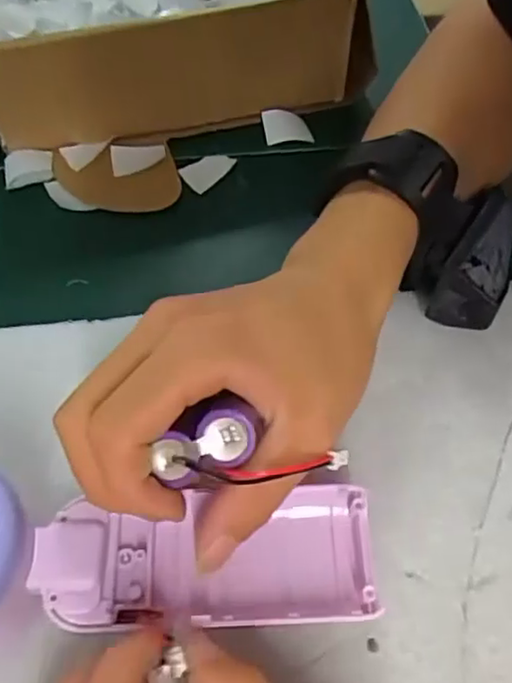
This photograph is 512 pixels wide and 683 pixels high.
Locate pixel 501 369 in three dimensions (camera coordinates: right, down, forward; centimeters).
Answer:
(11.0, 1.2, 28.0)

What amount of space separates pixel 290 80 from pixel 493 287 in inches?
6.89

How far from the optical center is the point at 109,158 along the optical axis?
1.141ft

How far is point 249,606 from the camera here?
210 mm

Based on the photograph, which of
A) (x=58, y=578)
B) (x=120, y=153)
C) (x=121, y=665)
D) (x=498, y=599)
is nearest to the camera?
(x=121, y=665)

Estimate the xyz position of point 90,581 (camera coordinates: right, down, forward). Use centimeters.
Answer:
(-5.2, 7.5, 20.1)

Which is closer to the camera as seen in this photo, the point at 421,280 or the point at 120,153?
the point at 421,280

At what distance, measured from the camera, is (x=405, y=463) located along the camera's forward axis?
0.832 ft

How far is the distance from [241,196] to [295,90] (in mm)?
77

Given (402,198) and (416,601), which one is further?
(402,198)

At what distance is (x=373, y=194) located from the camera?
25.9 centimetres

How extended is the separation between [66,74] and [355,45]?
0.521 ft

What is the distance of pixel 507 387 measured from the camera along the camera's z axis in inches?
10.80

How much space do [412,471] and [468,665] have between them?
0.069 m

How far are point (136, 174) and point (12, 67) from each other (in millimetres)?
78

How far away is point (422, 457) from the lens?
0.255m

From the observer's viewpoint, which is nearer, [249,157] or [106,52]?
[106,52]

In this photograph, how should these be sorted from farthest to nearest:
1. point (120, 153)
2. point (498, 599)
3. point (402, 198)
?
1. point (120, 153)
2. point (402, 198)
3. point (498, 599)

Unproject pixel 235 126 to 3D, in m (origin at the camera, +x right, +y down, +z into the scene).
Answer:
(-0.012, -0.128, 0.368)

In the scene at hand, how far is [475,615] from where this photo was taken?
225mm

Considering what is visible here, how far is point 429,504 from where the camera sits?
24.6cm

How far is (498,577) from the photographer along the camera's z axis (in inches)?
9.10

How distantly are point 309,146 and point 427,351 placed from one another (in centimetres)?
14.7
